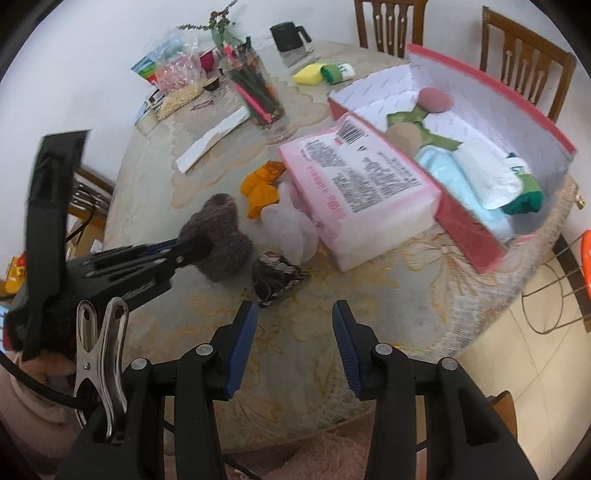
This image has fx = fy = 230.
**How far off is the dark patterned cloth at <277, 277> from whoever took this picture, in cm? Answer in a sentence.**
The camera sees the dark patterned cloth at <277, 277> at a depth of 18.7 centimetres.

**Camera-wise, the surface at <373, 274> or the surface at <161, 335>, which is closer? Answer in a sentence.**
Of the surface at <161, 335> and the surface at <373, 274>, the one nearer the lens is the surface at <373, 274>.

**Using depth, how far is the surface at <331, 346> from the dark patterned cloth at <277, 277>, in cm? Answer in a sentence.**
The Euclidean distance from the surface at <331, 346> to the dark patterned cloth at <277, 277> measures 7.4 centimetres.

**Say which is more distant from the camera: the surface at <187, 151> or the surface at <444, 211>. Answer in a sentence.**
Of the surface at <187, 151> and the surface at <444, 211>, the one sitting further away is the surface at <187, 151>.

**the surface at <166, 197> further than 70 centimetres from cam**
No.

